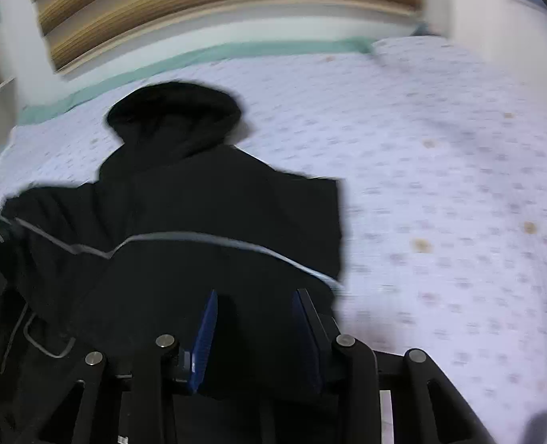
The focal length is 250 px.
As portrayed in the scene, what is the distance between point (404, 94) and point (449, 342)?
0.535m

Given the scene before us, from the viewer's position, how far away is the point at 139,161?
351 millimetres

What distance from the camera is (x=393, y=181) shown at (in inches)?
12.41

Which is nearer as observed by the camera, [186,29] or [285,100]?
[285,100]

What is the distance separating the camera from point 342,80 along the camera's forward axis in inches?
20.67

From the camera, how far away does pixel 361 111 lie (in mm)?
438

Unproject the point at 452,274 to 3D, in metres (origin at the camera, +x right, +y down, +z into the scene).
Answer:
(0.200, 0.055, 0.215)

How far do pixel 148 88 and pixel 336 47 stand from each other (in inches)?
23.46

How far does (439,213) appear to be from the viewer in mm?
272

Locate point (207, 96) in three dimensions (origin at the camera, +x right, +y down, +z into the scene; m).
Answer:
(-0.112, -0.220, 0.380)

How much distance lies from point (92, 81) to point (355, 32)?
1.020 m

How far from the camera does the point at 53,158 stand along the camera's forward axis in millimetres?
478

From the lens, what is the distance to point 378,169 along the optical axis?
332 millimetres

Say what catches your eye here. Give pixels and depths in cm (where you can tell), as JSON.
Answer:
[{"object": "bed sheet", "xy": [436, 189], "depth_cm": 29.6}, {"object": "jacket", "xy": [184, 213]}]

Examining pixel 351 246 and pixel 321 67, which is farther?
pixel 321 67

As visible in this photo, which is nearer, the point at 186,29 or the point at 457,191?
the point at 457,191

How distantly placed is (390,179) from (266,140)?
0.681 ft

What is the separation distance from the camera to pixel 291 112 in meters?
0.451
